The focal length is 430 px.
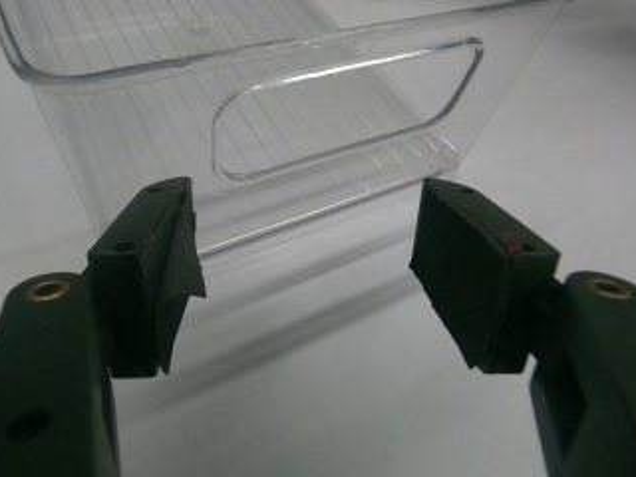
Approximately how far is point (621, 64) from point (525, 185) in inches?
5.88

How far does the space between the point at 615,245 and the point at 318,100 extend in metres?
0.15

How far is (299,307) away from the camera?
0.15 m

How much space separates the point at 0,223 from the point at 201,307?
0.255 feet

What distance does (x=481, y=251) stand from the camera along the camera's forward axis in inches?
3.38

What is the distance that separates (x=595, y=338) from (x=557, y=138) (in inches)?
7.69

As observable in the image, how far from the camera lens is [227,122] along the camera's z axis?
190 millimetres

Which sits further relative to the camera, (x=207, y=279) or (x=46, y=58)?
(x=46, y=58)

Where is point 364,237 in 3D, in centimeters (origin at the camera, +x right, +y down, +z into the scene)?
(1.8, 0.0, 17.1)

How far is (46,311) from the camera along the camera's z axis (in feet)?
0.22

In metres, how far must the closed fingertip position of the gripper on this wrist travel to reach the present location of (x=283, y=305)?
0.05

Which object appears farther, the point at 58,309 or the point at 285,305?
the point at 285,305

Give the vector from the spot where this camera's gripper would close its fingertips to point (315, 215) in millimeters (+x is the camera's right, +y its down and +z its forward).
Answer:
(2, -5, 63)

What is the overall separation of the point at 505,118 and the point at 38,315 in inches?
9.08

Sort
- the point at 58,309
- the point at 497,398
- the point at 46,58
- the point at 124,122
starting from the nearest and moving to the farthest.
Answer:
the point at 58,309 < the point at 124,122 < the point at 497,398 < the point at 46,58

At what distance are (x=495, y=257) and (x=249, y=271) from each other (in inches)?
3.61

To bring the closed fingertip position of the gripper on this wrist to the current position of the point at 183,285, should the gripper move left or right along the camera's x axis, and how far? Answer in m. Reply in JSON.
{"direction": "left", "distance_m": 0.024}

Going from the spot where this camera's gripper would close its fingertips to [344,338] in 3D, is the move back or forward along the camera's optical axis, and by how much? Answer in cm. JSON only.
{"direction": "forward", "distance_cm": 3.9}

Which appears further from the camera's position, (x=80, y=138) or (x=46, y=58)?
(x=46, y=58)

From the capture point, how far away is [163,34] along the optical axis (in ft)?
0.71

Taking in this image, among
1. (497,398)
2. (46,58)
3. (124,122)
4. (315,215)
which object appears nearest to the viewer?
(124,122)

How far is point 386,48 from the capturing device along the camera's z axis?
0.370 feet

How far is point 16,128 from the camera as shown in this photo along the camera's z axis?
0.547 ft

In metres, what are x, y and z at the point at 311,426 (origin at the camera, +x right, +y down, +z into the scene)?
(-0.002, 0.056, 0.129)

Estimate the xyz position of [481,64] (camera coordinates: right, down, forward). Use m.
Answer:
(0.052, -0.056, 0.142)

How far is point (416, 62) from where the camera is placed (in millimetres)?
244

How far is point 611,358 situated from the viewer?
61 millimetres
